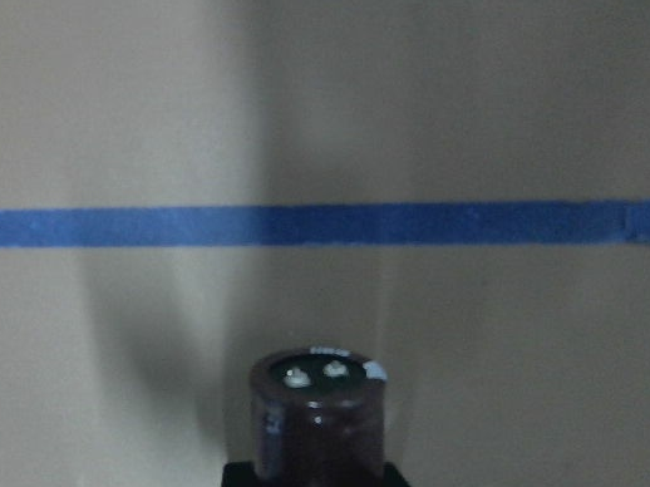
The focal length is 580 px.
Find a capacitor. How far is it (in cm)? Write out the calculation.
Position in the image: (316, 401)
Edge pixels: (255, 468), (383, 468)
Size in pixels = 383 - 255 = 128 px
Physical size ≈ 2.9 cm
Depth = focal length * physical size / size in pixels = 580 * 2.9 / 128 = 13.1 cm
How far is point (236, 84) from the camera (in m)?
0.143
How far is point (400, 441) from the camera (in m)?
0.165
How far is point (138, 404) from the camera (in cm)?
17.2
